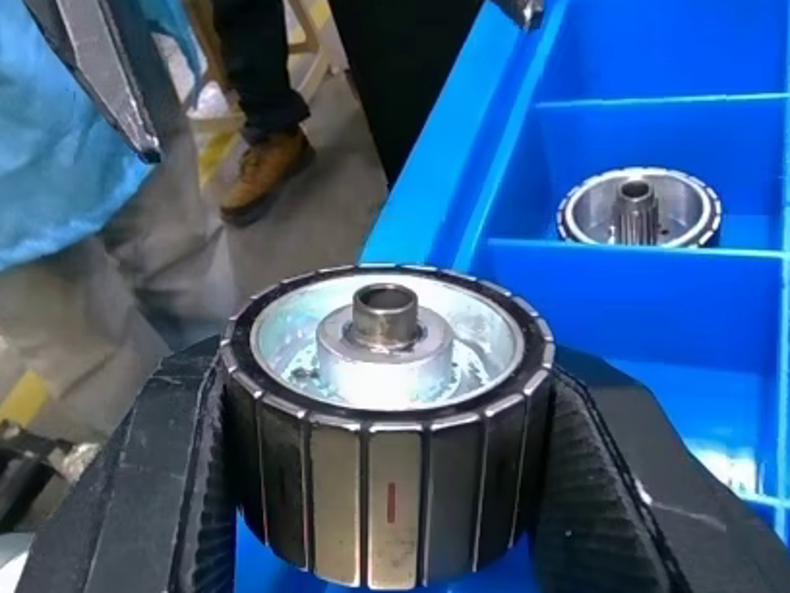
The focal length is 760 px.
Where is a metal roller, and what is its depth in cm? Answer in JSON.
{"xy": [390, 388], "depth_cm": 7.7}
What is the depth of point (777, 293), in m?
0.141
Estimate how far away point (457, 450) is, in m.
0.073
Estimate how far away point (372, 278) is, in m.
0.101
